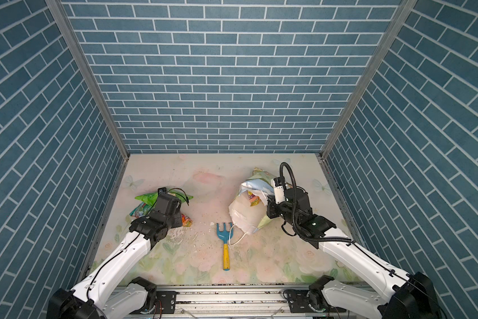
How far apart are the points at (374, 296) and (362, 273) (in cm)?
9.8
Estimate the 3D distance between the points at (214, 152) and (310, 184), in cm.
56.4
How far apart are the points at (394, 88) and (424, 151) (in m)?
0.275
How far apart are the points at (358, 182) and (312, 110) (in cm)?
41.2
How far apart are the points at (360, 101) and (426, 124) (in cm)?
36.9
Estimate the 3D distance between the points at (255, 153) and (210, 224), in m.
0.548
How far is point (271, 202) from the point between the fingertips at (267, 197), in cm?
11.0
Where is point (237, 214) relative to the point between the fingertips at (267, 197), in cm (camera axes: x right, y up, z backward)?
-11.1, -9.4, -12.3
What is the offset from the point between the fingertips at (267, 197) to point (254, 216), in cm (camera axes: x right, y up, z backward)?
-2.7, -10.8, -15.5
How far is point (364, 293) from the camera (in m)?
0.545
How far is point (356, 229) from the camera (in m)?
0.993
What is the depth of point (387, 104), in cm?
81.9
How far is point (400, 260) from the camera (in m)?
0.753
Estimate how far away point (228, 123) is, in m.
1.123
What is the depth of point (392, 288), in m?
0.418
